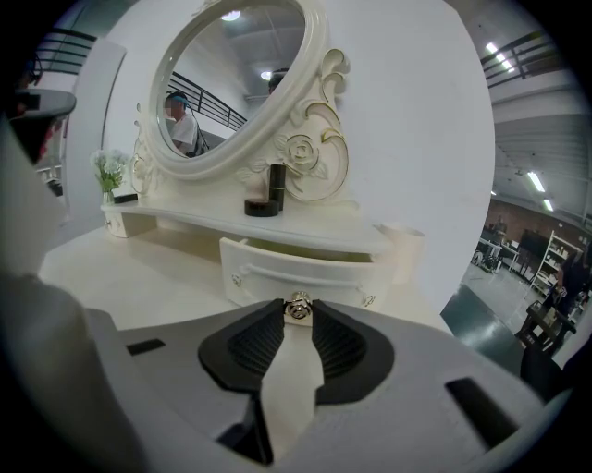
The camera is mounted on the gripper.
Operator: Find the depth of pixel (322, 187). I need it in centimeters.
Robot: 24.2 cm.
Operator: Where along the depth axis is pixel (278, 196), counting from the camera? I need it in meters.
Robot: 0.215 m.
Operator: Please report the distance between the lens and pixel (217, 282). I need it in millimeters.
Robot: 186 mm.
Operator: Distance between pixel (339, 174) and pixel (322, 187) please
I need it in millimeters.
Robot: 38 mm.
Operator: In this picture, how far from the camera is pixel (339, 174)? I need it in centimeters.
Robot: 22.7 cm.
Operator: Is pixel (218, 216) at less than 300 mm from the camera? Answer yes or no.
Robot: Yes.
